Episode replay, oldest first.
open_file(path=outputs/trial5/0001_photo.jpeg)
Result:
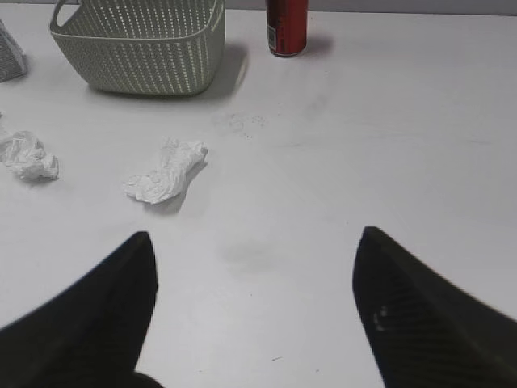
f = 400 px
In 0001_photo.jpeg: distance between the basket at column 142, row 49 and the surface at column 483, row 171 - 15.1 inches
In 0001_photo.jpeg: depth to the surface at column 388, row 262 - 3.8 inches
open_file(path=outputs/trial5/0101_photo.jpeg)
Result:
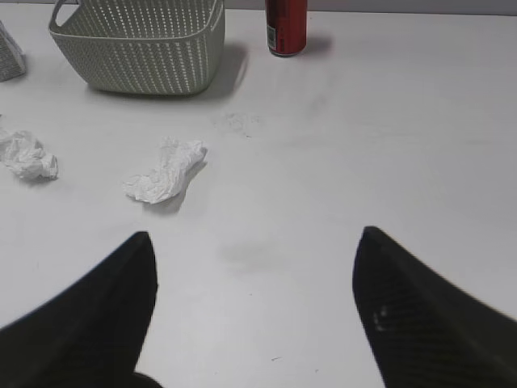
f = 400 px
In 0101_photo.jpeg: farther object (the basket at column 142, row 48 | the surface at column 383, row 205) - The basket at column 142, row 48
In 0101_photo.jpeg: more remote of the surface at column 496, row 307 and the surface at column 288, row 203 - The surface at column 288, row 203
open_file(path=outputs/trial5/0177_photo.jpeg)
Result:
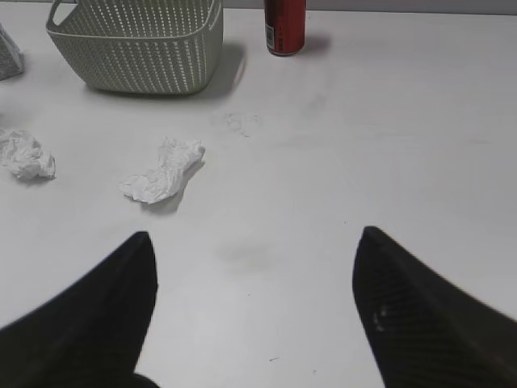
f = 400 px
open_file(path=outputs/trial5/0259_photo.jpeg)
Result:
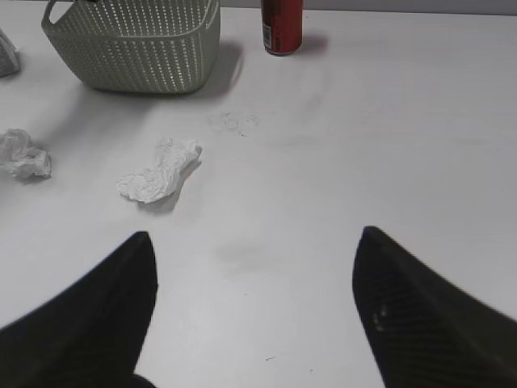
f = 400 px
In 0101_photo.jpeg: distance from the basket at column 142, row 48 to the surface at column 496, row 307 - 16.7 inches
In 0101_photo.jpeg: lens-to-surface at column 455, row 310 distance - 3.0 inches
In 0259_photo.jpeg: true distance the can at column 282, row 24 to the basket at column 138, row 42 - 7.4 inches
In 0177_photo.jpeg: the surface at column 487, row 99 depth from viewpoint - 18.4 inches
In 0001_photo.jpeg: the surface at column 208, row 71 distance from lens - 19.5 inches
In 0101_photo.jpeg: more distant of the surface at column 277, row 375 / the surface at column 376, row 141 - The surface at column 376, row 141
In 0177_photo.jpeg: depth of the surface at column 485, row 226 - 14.1 inches
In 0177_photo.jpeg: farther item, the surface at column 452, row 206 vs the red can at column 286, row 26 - The red can at column 286, row 26
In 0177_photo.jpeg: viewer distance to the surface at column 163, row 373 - 11.7 inches
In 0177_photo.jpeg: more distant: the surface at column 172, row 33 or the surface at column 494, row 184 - The surface at column 172, row 33
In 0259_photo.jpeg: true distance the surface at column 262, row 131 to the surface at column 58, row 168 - 9.1 inches
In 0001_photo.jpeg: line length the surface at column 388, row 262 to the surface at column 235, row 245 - 10.9 inches
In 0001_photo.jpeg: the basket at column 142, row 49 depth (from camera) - 17.7 inches
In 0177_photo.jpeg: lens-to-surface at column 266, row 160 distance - 17.0 inches
